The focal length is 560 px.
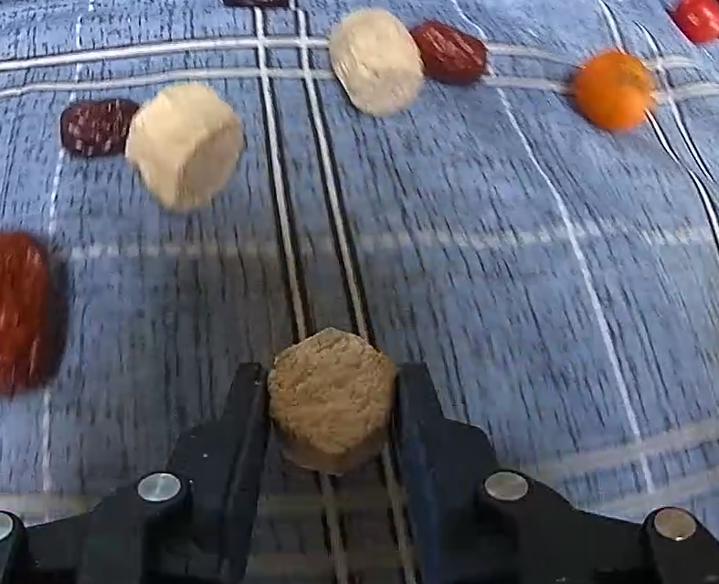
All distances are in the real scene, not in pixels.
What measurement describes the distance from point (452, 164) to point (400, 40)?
44 mm

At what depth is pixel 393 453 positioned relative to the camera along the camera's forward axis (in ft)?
0.44

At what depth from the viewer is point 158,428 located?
0.423 ft

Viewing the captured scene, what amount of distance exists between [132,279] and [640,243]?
0.16 meters

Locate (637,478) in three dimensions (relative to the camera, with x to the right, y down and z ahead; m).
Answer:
(0.077, 0.054, 0.137)

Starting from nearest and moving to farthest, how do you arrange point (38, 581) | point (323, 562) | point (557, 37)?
point (38, 581) → point (323, 562) → point (557, 37)

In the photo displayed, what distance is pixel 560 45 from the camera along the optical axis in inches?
8.37

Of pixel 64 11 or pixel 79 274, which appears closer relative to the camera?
pixel 79 274

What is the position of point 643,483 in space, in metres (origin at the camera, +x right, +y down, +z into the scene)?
(0.079, 0.055, 0.137)

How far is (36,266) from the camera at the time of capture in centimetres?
12.3

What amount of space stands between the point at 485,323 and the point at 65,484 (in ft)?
0.39

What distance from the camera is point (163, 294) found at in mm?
144

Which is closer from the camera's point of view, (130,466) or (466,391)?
(130,466)

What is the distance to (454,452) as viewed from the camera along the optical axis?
9.1cm

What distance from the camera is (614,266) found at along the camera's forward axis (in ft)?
0.55

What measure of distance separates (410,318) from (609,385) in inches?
2.43

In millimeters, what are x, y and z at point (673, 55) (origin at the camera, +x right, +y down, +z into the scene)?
(147, -104, 212)

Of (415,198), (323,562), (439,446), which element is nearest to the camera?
(439,446)

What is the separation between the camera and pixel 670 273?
0.17 meters

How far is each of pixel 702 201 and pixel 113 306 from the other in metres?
0.21

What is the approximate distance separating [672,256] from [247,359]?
0.14 metres

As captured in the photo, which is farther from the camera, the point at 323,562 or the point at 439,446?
the point at 323,562

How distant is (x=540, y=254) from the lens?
166mm
